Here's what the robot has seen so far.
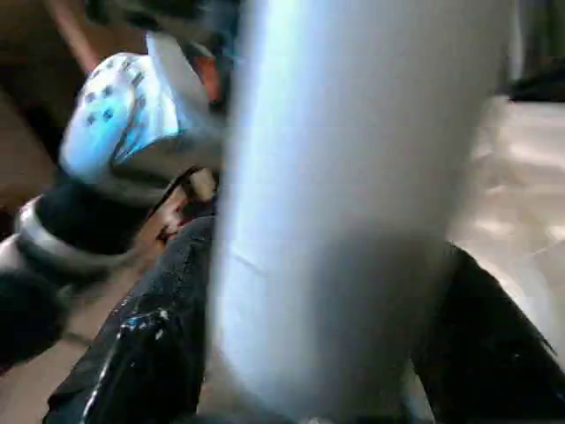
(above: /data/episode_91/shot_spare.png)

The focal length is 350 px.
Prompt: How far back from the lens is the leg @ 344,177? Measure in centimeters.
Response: 5.0

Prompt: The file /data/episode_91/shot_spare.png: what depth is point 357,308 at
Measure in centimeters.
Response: 5.8

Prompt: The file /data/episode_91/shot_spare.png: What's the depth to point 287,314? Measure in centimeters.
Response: 5.9

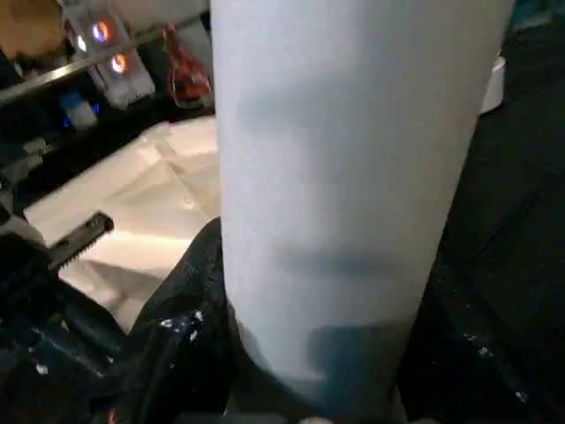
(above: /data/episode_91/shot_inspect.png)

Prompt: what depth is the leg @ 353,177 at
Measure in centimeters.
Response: 5.0

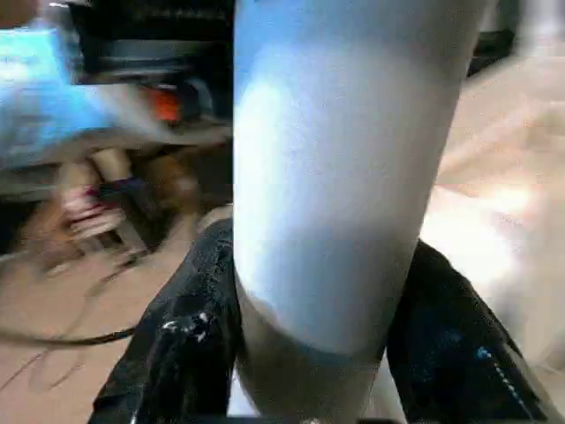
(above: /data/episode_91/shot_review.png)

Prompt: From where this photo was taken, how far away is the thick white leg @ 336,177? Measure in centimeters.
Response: 5.8

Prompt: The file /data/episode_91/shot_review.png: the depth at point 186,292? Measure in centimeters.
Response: 7.1

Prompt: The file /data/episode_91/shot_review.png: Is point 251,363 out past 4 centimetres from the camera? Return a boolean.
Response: true

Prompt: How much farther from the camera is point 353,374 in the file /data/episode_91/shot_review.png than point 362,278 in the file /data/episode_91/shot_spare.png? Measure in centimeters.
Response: 2.4

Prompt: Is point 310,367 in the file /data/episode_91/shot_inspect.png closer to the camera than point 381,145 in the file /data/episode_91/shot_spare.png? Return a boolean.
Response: false

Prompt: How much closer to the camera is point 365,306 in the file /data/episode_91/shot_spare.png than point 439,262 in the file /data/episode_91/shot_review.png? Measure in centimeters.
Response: 2.3

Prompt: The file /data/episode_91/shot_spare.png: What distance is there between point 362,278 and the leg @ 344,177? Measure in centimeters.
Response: 1.7

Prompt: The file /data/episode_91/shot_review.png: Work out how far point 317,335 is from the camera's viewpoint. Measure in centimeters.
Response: 7.2

